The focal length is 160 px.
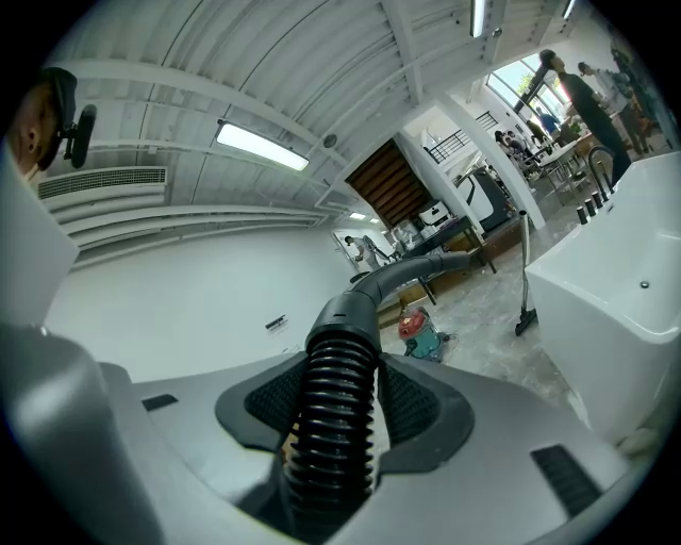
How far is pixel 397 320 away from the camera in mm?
2397

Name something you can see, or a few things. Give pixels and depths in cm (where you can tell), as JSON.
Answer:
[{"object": "hose", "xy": [332, 420], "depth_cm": 6.9}, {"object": "wand", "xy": [522, 318]}, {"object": "smooth cuff", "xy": [348, 324]}]

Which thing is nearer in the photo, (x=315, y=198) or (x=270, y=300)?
(x=270, y=300)

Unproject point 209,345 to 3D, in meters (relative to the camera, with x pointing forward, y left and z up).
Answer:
(1.271, 1.355, -0.717)

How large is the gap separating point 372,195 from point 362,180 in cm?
50.5

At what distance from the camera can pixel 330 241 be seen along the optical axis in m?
4.16

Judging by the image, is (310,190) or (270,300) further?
(310,190)

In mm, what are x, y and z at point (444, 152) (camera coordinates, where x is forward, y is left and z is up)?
(5855, -4839, 5840)

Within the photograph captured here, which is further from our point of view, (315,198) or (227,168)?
(315,198)

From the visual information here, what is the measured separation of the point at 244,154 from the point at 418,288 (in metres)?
3.11

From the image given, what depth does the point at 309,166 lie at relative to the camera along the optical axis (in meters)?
2.33

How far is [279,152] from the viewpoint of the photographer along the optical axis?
1.43 metres

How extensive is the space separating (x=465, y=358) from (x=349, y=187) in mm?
3596

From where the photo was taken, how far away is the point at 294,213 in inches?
109.09

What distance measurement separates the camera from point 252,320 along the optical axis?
1.76 m

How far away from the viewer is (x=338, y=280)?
3.47 metres

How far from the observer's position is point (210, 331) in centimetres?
134.9

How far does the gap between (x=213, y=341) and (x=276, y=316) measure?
0.83m
